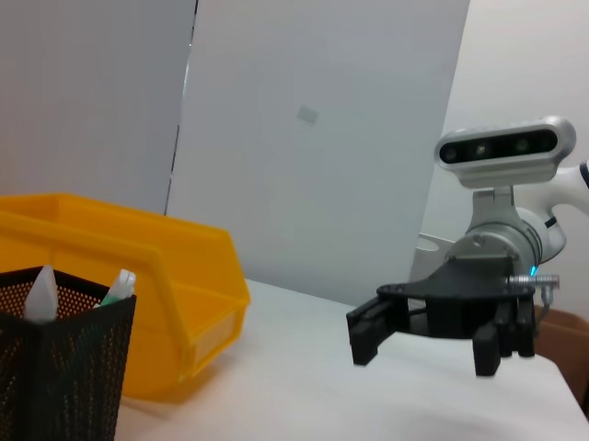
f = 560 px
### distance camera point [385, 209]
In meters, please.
0.867 meters

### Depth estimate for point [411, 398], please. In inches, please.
21.1 inches

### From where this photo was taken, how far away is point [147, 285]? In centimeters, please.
40.8 centimeters

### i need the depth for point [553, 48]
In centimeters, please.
199.6 centimeters

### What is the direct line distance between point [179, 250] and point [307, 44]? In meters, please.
0.452 meters

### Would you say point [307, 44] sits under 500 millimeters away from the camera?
No

